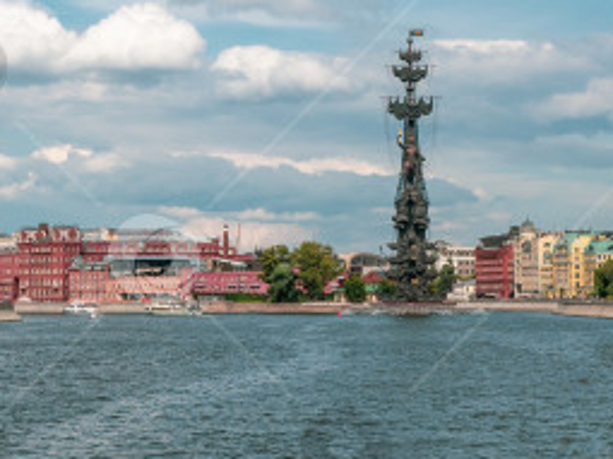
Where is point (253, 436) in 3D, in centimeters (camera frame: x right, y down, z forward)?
(-194, 753, 5498)

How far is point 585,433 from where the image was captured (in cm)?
5558

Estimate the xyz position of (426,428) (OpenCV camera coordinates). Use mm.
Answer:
(4584, 7599, 57562)

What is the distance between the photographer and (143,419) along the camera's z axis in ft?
203

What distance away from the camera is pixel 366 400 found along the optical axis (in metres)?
73.1

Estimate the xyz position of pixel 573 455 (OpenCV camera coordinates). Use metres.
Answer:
(8.56, 7.23, 48.48)

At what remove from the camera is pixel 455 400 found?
239 feet

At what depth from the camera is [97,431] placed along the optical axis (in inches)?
2214

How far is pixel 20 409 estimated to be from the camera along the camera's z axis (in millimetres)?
65331

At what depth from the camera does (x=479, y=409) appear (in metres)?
66.9

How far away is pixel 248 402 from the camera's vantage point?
234 ft

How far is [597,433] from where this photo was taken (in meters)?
55.5
